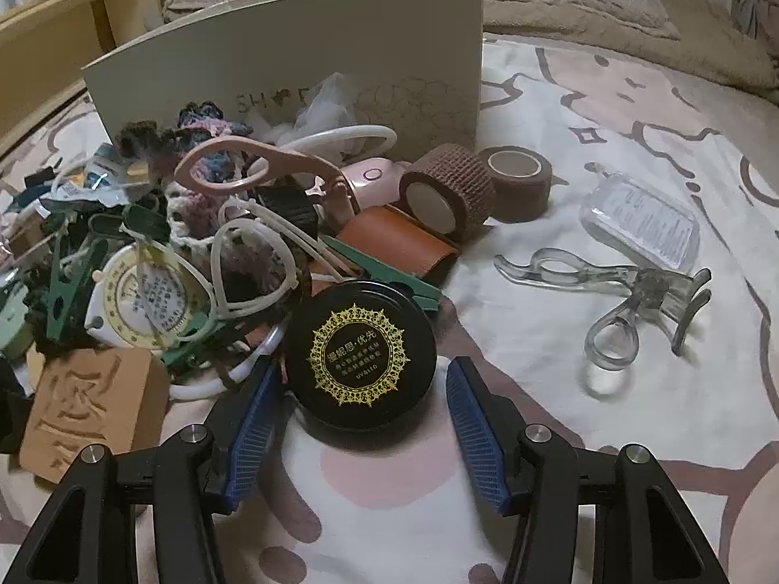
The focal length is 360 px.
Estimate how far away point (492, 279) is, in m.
0.146
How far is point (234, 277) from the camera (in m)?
0.128
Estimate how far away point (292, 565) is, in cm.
7.6
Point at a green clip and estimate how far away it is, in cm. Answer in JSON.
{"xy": [354, 255], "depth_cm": 13.8}
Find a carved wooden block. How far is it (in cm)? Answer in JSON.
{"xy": [107, 398], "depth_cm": 10.1}
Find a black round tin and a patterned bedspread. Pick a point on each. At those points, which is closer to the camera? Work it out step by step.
Black round tin: pixel (361, 353), depth ≈ 10.3 cm
Patterned bedspread: pixel (354, 532), depth ≈ 8.3 cm
Depths: 8.3 < 10.3
Closer: patterned bedspread
